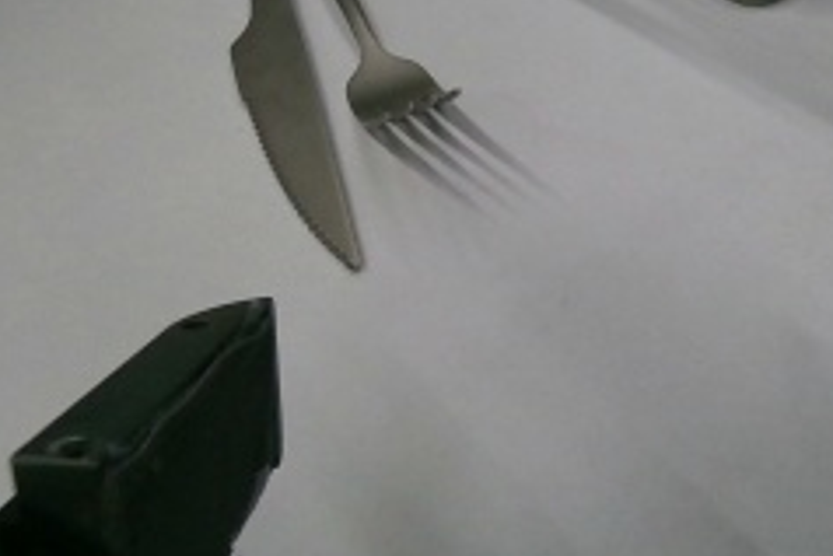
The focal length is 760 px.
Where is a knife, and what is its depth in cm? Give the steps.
Position in the image: (274, 64)
Opposite edges: (239, 76), (307, 58)
Apparent span = sqrt((307 - 239)^2 + (76 - 58)^2) = 70 px
Real span: about 2.0 cm
Depth = focal length * real span / apparent span = 760 * 2.0 / 70 = 21.7 cm
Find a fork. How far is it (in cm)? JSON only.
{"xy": [397, 92], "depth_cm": 20.1}
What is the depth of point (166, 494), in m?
0.064
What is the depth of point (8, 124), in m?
0.213
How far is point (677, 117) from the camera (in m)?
0.189
